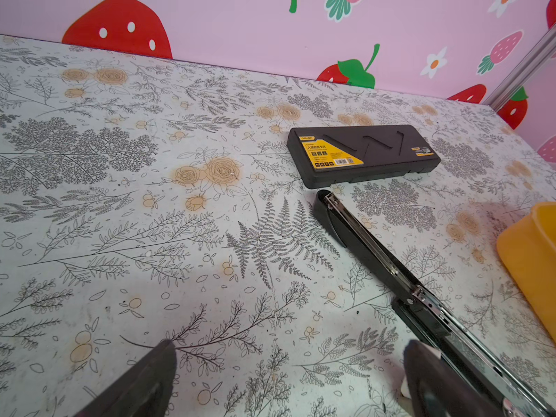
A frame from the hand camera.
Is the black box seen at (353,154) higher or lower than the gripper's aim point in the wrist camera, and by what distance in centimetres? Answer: up by 1.4cm
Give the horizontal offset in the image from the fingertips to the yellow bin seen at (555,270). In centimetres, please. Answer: right by 30.1cm
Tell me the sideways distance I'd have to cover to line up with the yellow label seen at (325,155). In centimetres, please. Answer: right by 5.0cm
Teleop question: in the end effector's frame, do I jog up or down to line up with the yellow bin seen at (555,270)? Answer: down
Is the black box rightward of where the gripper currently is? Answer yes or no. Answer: yes
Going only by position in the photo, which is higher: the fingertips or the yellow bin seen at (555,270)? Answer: the yellow bin seen at (555,270)
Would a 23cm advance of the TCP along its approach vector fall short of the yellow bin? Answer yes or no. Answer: no
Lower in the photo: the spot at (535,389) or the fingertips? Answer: the spot at (535,389)
